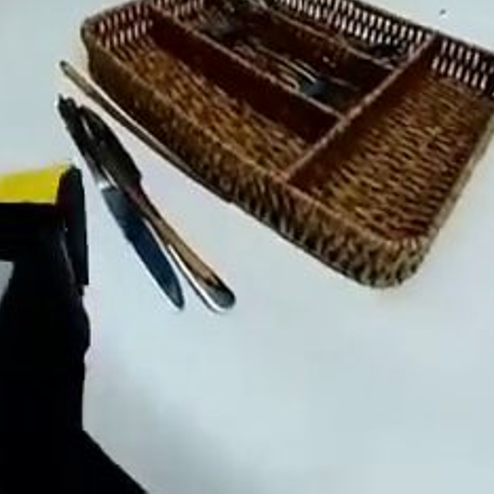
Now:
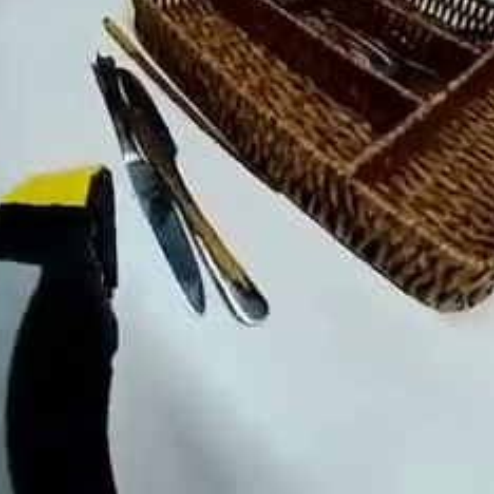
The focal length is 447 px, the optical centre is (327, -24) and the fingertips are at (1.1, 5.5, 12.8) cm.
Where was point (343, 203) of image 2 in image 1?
[282, 206]
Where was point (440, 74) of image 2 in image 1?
[359, 89]
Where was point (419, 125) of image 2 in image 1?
[340, 136]
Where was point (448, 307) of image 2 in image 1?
[380, 284]
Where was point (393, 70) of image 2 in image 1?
[319, 88]
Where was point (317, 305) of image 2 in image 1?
[269, 292]
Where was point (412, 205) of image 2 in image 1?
[343, 204]
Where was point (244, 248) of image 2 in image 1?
[207, 251]
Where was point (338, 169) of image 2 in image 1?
[275, 177]
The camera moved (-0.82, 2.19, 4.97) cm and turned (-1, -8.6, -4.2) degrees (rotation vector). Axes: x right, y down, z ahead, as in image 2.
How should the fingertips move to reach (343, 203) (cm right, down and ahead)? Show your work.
Match in image 1: (282, 206)
Lens distortion: too large to triangulate
Depth ≈ 20.9 cm
Right of the camera ≈ 0.8 cm
Down from the camera ≈ 11.7 cm
Offset = (right, down, depth) - fingertips = (0.8, 11.7, 20.9) - (1.1, 5.5, 12.8) = (-0.3, 6.2, 8.1) cm
Between the fingers? no
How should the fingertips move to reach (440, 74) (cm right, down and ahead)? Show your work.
Match in image 1: (359, 89)
Lens distortion: too large to triangulate
Depth ≈ 34.7 cm
Right of the camera ≈ 9.1 cm
Down from the camera ≈ 7.9 cm
Offset = (right, down, depth) - fingertips = (9.1, 7.9, 34.7) - (1.1, 5.5, 12.8) = (8.0, 2.4, 21.9) cm
Between the fingers? no
